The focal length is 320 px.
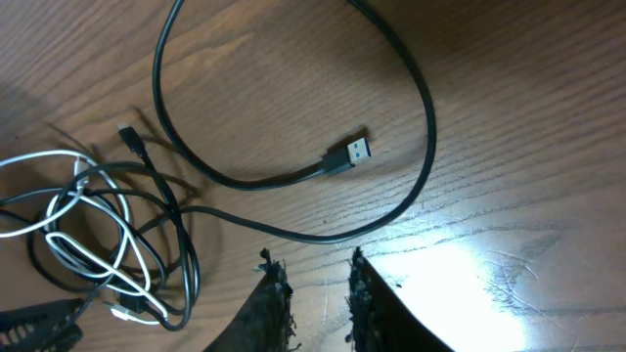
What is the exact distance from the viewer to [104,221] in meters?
0.286

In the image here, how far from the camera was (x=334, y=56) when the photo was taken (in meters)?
0.189

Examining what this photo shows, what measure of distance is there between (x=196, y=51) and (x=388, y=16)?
0.130 metres

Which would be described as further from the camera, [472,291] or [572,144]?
[472,291]

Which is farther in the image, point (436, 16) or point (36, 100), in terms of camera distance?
point (36, 100)

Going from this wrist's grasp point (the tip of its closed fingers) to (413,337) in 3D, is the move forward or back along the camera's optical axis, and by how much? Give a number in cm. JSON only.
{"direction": "back", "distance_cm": 4.0}

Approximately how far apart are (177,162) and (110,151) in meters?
0.070

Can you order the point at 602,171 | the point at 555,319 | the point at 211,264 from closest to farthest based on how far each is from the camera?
the point at 602,171
the point at 555,319
the point at 211,264

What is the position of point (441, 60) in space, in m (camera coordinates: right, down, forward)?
(0.071, -0.062, 0.170)

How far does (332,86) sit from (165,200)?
0.159 metres

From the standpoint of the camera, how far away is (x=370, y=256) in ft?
0.683

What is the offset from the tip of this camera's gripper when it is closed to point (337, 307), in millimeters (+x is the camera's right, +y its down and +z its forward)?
(20, 59, 130)

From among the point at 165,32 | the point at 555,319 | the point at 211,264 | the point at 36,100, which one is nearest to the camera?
the point at 555,319

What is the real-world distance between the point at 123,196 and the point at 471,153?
0.876 feet

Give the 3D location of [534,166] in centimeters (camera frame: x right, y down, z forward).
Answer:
(11.9, -0.4, 16.6)

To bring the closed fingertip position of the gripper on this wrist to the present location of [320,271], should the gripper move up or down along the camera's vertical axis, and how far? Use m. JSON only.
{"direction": "down", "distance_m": 0.033}

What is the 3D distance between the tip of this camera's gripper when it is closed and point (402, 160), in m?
0.117

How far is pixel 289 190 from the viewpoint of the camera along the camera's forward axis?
21.7 centimetres

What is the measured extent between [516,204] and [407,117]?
3.01 inches

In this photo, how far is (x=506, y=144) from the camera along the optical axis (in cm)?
16.9

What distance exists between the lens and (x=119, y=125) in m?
0.255

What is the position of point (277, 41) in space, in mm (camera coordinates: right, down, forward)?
(-21, -83, 198)

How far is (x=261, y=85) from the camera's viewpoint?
0.208 m

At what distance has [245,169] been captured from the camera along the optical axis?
0.740 ft

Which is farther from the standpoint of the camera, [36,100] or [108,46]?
[36,100]

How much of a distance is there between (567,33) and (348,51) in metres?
0.107

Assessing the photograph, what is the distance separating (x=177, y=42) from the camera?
22.1 cm
